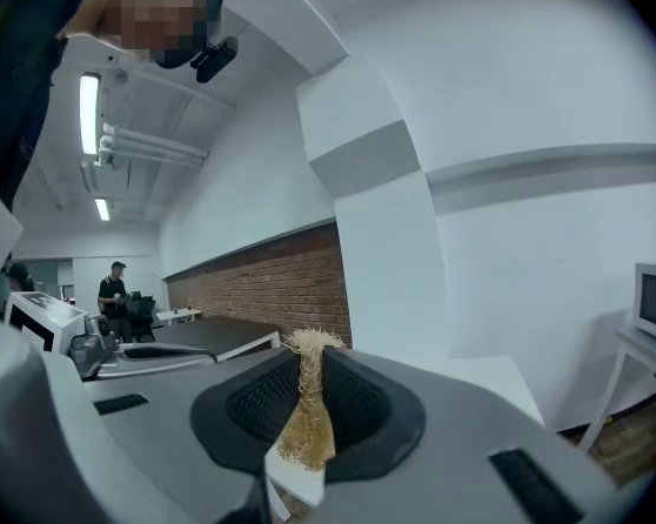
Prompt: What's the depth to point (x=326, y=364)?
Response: About 9.8 cm.

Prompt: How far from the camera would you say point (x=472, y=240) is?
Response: 63.4 cm from the camera.

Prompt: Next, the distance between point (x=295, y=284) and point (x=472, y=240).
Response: 102.6 cm

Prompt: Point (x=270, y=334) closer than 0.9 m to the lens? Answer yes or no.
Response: no

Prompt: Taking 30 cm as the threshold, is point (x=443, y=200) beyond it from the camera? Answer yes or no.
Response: yes

